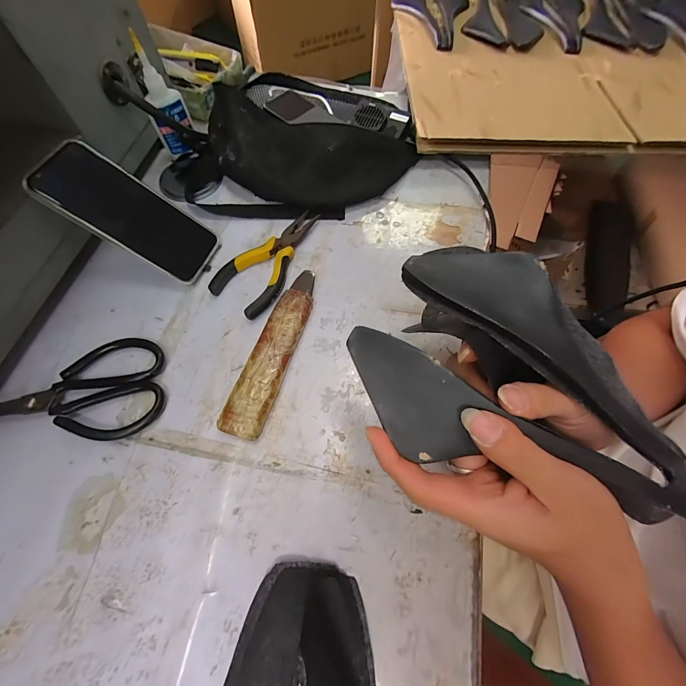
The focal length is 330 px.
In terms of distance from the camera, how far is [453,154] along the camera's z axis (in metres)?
0.44

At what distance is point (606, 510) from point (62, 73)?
56.4 centimetres

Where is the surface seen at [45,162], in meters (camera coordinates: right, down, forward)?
(-0.283, -0.171, 0.310)

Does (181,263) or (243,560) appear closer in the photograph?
(243,560)

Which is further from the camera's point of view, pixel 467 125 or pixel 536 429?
pixel 467 125

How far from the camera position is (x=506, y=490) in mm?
191

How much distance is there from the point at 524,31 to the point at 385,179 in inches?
18.35

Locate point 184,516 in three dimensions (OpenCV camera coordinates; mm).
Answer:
(-135, 148, 278)

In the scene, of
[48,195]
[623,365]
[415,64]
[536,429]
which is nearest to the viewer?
[536,429]

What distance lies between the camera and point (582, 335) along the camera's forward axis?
22.8 cm

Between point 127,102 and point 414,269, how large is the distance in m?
0.41

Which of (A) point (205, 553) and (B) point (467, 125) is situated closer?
(A) point (205, 553)

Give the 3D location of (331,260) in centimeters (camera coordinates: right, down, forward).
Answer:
(-1.4, -9.9, 39.1)

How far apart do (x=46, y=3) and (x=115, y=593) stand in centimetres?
50.9

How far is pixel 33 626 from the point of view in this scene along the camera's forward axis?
0.25 meters

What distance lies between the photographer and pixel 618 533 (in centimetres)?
18.3

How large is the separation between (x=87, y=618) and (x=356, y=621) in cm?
20.5

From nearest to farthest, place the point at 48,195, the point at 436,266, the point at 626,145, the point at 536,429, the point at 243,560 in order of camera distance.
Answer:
the point at 536,429 < the point at 436,266 < the point at 243,560 < the point at 48,195 < the point at 626,145

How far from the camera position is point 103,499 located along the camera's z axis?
28.3 centimetres

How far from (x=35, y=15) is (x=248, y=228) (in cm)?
24.2

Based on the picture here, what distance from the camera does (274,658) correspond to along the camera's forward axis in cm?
23.3

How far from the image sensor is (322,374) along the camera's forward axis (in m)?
0.33

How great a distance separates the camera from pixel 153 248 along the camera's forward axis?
1.144 ft
